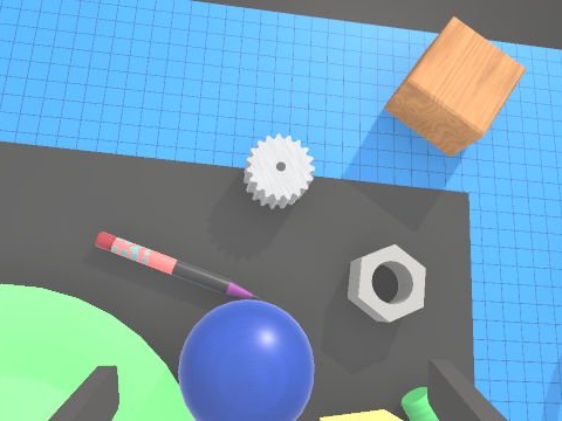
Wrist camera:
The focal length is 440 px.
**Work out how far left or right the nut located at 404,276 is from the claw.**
8.0 cm to the right

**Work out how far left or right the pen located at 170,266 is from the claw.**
5.7 cm to the left

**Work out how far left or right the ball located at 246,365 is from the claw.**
1.1 cm to the left

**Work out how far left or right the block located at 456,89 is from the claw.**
11.0 cm to the right

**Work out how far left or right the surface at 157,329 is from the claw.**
6.4 cm to the left

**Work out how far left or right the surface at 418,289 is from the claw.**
8.5 cm to the right

